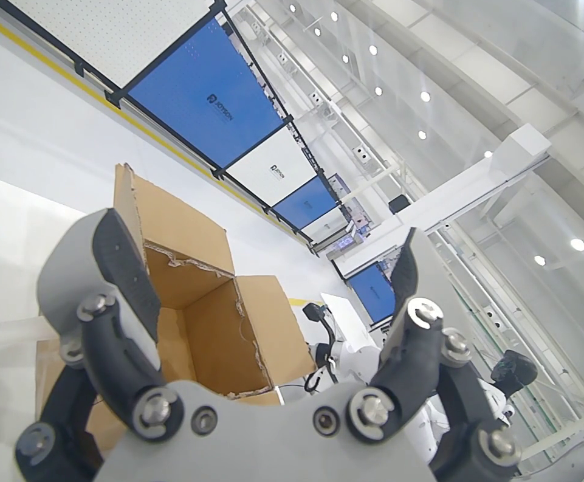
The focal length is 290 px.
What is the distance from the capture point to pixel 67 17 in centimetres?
154.6

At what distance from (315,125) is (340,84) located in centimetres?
178.1

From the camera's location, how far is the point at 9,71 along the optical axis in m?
1.295

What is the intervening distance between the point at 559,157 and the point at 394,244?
3.709m

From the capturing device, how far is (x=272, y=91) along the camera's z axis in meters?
2.794

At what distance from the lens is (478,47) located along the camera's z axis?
259.64 inches

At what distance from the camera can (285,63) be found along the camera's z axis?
738.5 centimetres

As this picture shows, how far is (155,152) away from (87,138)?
722 mm

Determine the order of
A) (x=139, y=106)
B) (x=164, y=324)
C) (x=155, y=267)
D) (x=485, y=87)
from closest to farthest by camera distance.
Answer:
(x=155, y=267) < (x=164, y=324) < (x=139, y=106) < (x=485, y=87)

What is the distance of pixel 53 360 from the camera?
1.133 ft

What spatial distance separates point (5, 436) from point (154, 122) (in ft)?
9.359

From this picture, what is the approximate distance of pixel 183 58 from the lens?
2129 mm

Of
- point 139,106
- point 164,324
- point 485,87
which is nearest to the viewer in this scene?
point 164,324

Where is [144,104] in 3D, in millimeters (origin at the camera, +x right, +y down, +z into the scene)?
(-1262, -1171, 2289)

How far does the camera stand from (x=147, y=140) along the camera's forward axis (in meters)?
2.349

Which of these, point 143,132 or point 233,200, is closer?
point 143,132

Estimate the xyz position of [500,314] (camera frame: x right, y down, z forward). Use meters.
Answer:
(5.371, 1.900, 7.912)

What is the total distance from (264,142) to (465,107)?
672.3 cm

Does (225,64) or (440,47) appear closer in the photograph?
(225,64)

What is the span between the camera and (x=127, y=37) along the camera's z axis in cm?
181.6

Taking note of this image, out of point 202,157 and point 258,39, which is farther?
point 258,39

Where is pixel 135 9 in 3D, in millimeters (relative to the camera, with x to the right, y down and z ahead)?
(-1052, -1565, 1701)

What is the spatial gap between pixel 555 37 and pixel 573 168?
263.6cm
